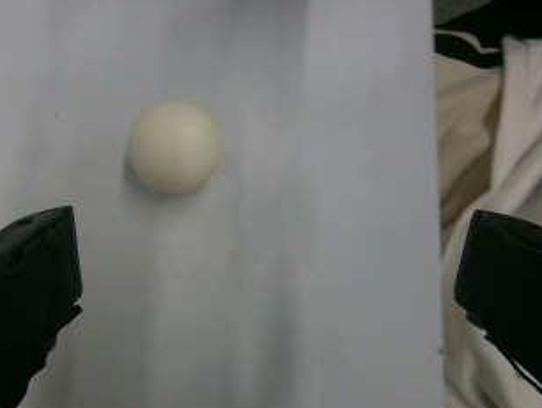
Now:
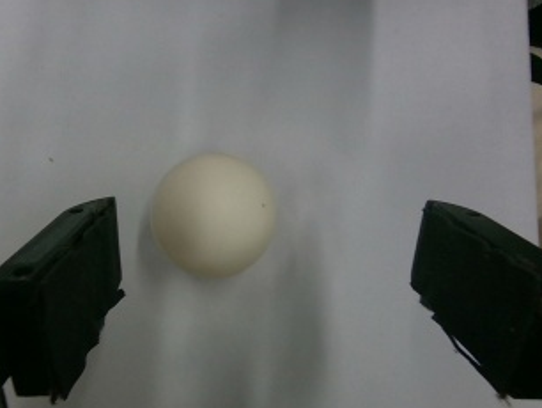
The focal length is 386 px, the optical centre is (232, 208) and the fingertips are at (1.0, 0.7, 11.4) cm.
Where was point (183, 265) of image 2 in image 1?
[154, 185]
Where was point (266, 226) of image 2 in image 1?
[212, 148]
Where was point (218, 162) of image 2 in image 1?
[177, 104]
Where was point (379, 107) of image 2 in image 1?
[311, 73]
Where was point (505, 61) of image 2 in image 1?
[412, 36]
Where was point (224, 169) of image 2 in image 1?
[180, 109]
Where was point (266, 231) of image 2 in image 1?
[212, 152]
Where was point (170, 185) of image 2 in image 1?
[141, 121]
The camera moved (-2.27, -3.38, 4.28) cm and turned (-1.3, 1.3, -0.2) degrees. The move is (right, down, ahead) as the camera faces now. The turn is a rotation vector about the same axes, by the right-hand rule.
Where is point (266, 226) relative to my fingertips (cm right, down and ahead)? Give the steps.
Match in image 1: (212, 148)
Lens distortion: small
With the camera's turn undone = (212, 148) rotated by (1.3, -1.3, 0.2) degrees = (203, 139)
Shift in y = 139 - 226 = -87 px
Pixels from centre = 139 - 208 = -69 px
Depth = (focal length · move down - pixels from centre · move ahead) / shift = (386 · (-3.38) - (-69) · 4.28) / (-87) = (-1304.68 - (-295.32)) / (-87) = -1009.36 / (-87) = 11.6 cm
Right of the camera = (x - centre x) · depth / focal length = (266 - 232) · 11.6 / 386 = 1.0 cm
Down from the camera = (y - centre y) · depth / focal length = (226 - 208) · 11.6 / 386 = 0.5 cm
Offset = (right, down, depth) - fingertips = (1.0, 0.5, 11.6) - (1.0, 0.7, 11.4) = (0.0, -0.2, 0.2) cm
If I closed now, would that point be between the fingertips? yes
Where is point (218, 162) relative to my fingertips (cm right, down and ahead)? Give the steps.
Match in image 1: (177, 104)
Lens distortion: small
With the camera's turn undone = (177, 104) rotated by (1.3, -1.3, 0.2) degrees = (168, 94)
Shift in y = 94 - 162 = -68 px
Pixels from centre = 94 - 208 = -114 px
Depth = (focal length · move down - pixels from centre · move ahead) / shift = (386 · (-3.38) - (-114) · 4.28) / (-68) = (-1304.68 - (-487.92)) / (-68) = -816.76 / (-68) = 12.0 cm
Right of the camera = (x - centre x) · depth / focal length = (218 - 232) · 12.0 / 386 = -0.4 cm
Down from the camera = (y - centre y) · depth / focal length = (162 - 208) · 12.0 / 386 = -1.4 cm
Offset = (right, down, depth) - fingertips = (-0.4, -1.4, 12.0) - (1.0, 0.7, 11.4) = (-1.4, -2.1, 0.6) cm
If I closed now, would that point be between the fingertips? no
